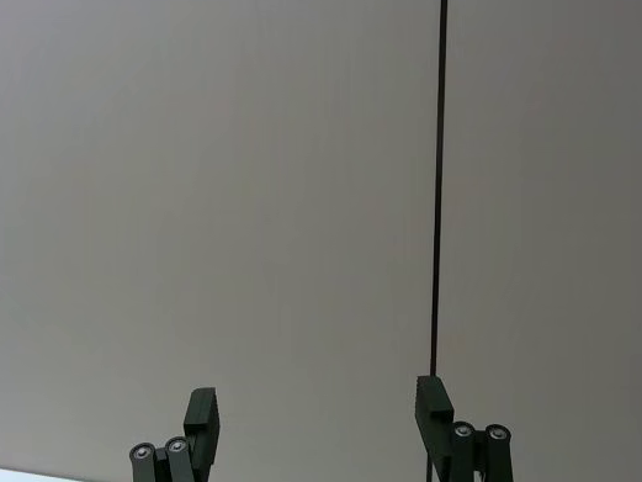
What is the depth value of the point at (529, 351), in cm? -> approx. 34.0 cm
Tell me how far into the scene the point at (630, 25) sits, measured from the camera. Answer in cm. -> approx. 27.5 cm
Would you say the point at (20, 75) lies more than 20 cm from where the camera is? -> yes
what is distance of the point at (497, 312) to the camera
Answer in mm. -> approx. 337 mm
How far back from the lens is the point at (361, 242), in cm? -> approx. 34.3 cm
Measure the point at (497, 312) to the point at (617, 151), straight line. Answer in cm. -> approx. 12.4 cm
